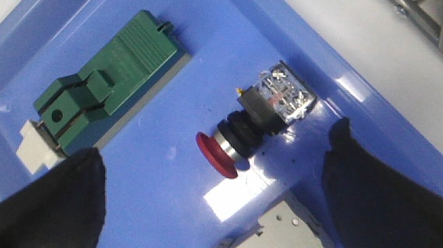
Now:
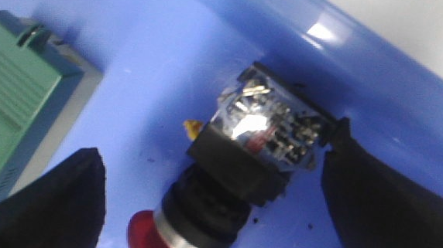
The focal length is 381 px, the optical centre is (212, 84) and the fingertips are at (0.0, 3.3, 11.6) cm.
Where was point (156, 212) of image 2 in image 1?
[213, 130]
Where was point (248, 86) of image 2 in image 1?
[275, 72]
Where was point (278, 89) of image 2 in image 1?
[290, 76]
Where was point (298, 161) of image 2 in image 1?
[293, 112]
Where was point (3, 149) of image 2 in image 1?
[137, 82]
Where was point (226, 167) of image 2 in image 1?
[256, 110]
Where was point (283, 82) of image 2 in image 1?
[293, 73]
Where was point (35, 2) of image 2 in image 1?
[163, 9]
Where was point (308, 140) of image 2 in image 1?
[300, 103]
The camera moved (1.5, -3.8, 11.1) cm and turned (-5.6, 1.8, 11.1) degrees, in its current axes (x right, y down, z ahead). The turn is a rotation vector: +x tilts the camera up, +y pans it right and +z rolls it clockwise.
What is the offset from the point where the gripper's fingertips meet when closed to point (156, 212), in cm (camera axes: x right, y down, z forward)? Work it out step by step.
Match in image 1: (213, 130)
Lens distortion: small
With the camera's turn undone = (213, 130) rotated by (5.6, -1.8, -11.1) degrees = (206, 93)
Parallax in y = 93 - 212 = -119 px
Pixels from centre = 93 - 84 = 9 px
Depth = (focal length * move down - pixels from centre * move ahead) / parallax = (381 * (-3.8) - 9 * 11.1) / (-119) = (-1447.8 - 99.9) / (-119) = -1547.7 / (-119) = 13.0 cm
Right of the camera = (x - centre x) * depth / focal length = (156 - 212) * 13.0 / 381 = -1.9 cm
Down from the camera = (y - centre y) * depth / focal length = (212 - 84) * 13.0 / 381 = 4.4 cm
From the fingertips = (right, down, depth) - fingertips = (-1.9, 4.4, 13.0) - (0.0, 3.3, 11.6) = (-1.9, 1.1, 1.4) cm
Is that point where the fingertips would close? maybe
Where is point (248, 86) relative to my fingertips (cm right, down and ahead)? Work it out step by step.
Match in image 1: (275, 72)
Lens distortion: small
With the camera's turn undone = (275, 72) rotated by (5.6, -1.8, -11.1) degrees = (256, 24)
Parallax in y = 24 - 86 = -62 px
Pixels from centre = 24 - 84 = -60 px
Depth = (focal length * move down - pixels from centre * move ahead) / parallax = (381 * (-3.8) - (-60) * 11.1) / (-62) = (-1447.8 - (-666)) / (-62) = -781.8 / (-62) = 12.6 cm
Right of the camera = (x - centre x) * depth / focal length = (248 - 212) * 12.6 / 381 = 1.2 cm
Down from the camera = (y - centre y) * depth / focal length = (86 - 84) * 12.6 / 381 = 0.1 cm
From the fingertips = (right, down, depth) - fingertips = (1.2, 0.1, 12.6) - (0.0, 3.3, 11.6) = (1.2, -3.2, 1.0) cm
Is that point where the fingertips would close? no
